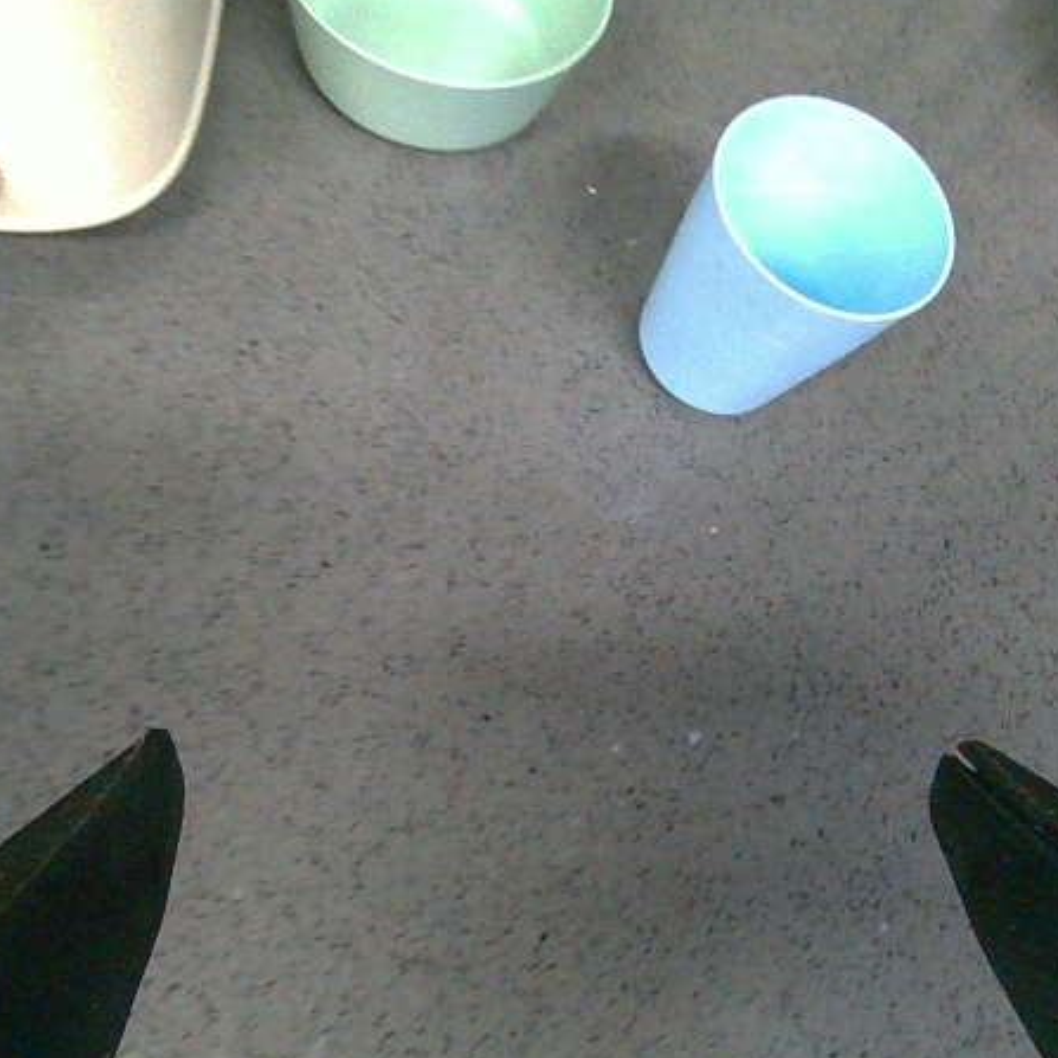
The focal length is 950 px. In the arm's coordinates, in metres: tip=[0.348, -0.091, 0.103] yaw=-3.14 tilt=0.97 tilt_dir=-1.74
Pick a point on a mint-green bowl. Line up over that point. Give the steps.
Mint-green bowl: at (495, 60)
Going straight down, the gripper lands at: (328, 904)
Error right in the image ~ 0.037 m
Error up in the image ~ 0.312 m
Image right, in the arm's axes = (cos(yaw), sin(yaw)) = (cos(-3.14), sin(-3.14)) = (-1.000, -0.002)
Image up, in the arm's axes = (-sin(yaw), cos(yaw)) = (0.002, -1.000)
Move = error right * image right + error up * image up = 0.037 * (-1.000, -0.002) + 0.312 * (0.002, -1.000) = (-0.036, -0.312) m
Target = tip + move = (0.348, -0.091) + (-0.036, -0.312) = (0.312, -0.403) m
Length of the move = sqrt((-0.036)**2 + (-0.312)**2) = 0.314 m
Lined up before the move (within 0.02 m)? 0.314 >= 0.02, so no
